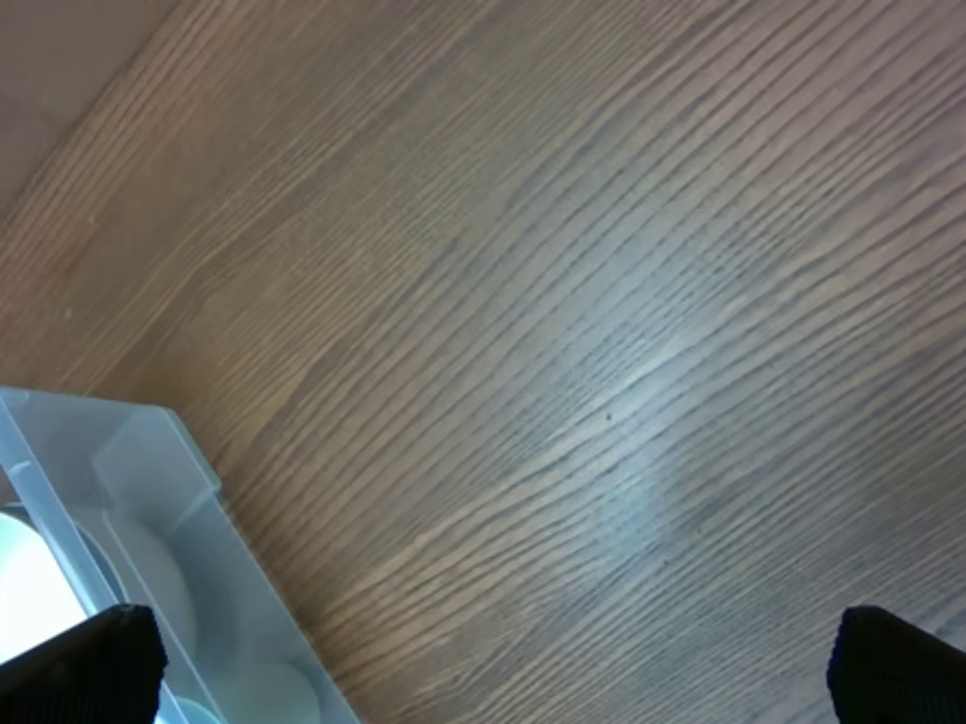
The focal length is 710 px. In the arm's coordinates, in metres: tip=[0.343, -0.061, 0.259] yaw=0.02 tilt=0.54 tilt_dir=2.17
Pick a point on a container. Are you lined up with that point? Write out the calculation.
Container: pixel (79, 464)
Going straight down, the gripper lands at: (660, 467)
Error right in the image: about -0.288 m
Error up in the image: about -0.001 m
Image right, in the arm's axes = (cos(yaw), sin(yaw)) = (cos(0.02), sin(0.02)) = (1.000, 0.020)
Image up, in the arm's axes = (-sin(yaw), cos(yaw)) = (-0.020, 1.000)
Move = error right * image right + error up * image up = -0.288 * (1.000, 0.020) + (-0.001) * (-0.020, 1.000) = (-0.288, -0.007) m
Goal = tip + move = (0.343, -0.061) + (-0.288, -0.007) = (0.055, -0.068) m
Distance to move = sqrt((-0.288)^2 + (-0.007)^2) = 0.288 m
Lined up (within 0.02 m)? 0.288 >= 0.02, so no
